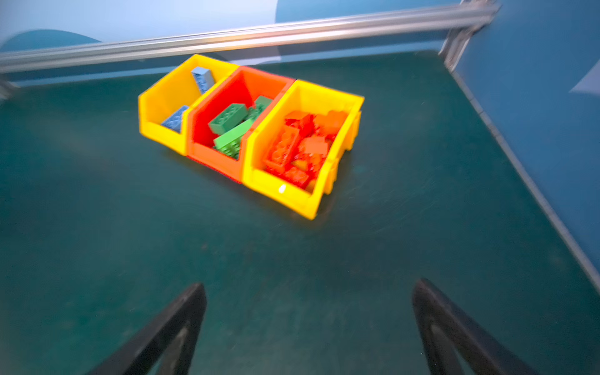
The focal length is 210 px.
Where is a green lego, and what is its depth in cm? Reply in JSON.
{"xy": [223, 122], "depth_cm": 36.2}
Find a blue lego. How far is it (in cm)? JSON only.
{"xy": [203, 76], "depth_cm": 42.0}
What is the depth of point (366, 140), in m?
0.377
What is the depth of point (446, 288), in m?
0.247
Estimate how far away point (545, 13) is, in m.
0.333
